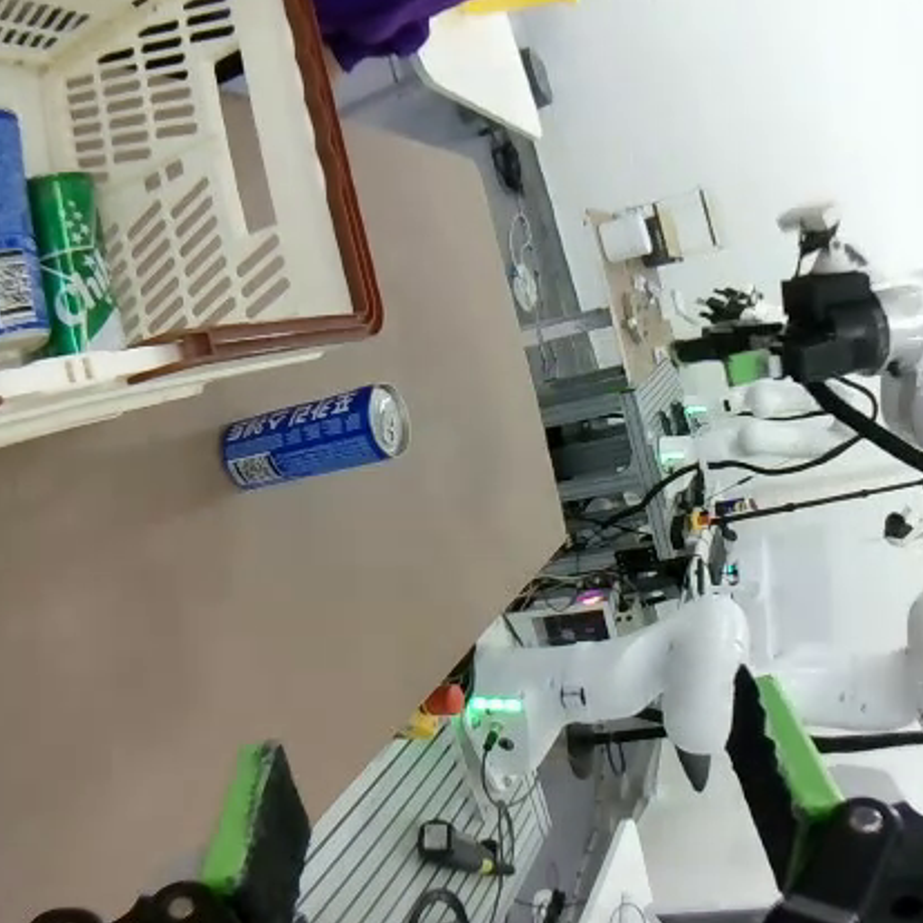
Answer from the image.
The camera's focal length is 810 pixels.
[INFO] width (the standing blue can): 5.1 cm.
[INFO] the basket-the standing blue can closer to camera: The basket.
